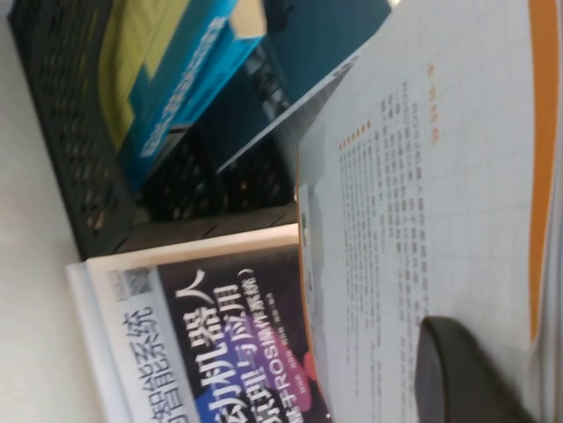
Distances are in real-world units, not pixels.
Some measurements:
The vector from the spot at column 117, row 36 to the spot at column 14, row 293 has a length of 8.4 inches.
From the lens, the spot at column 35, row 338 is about 16.2 inches away.
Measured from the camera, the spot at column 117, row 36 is 15.3 inches away.
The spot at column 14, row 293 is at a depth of 16.5 inches.
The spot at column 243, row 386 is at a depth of 16.6 inches.
